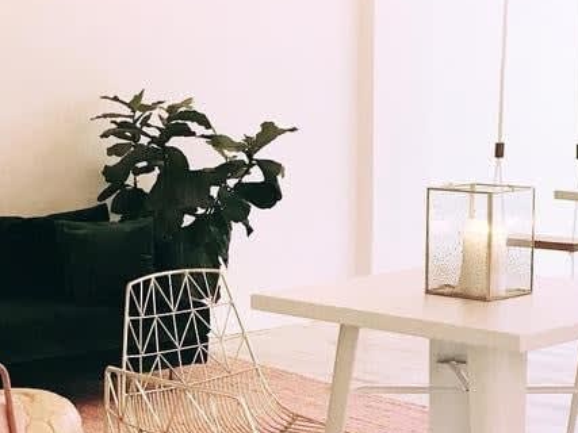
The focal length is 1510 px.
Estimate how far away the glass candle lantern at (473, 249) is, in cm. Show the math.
Endpoints: (481, 183), (481, 301)
True size ≈ 23.2 cm
Apparent size = 301 - 183 = 118 px
Depth = focal length · true size / apparent size = 1510 · 23.2 / 118 = 296.9 cm
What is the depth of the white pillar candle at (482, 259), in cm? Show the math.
Endpoints: (485, 219), (478, 300)
True size ≈ 15.8 cm
Apparent size = √((485 - 478)² + (300 - 219)²) = 81 px
Depth = focal length · true size / apparent size = 1510 · 15.8 / 81 = 294.5 cm
